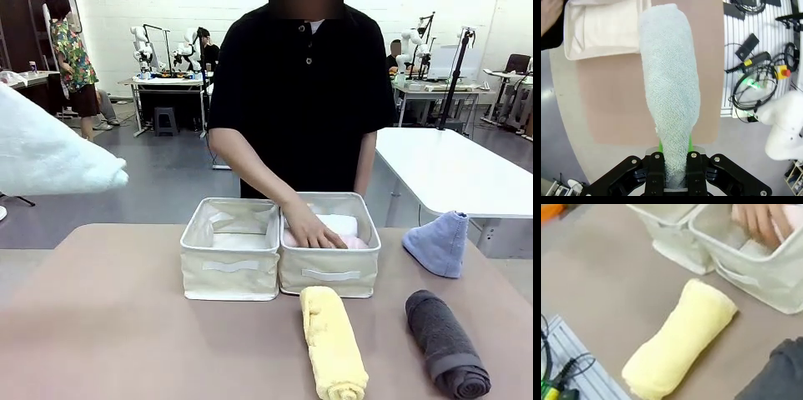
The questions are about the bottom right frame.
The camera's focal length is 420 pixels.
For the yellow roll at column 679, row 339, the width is 78 millimetres.
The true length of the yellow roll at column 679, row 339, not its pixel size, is 216 millimetres.
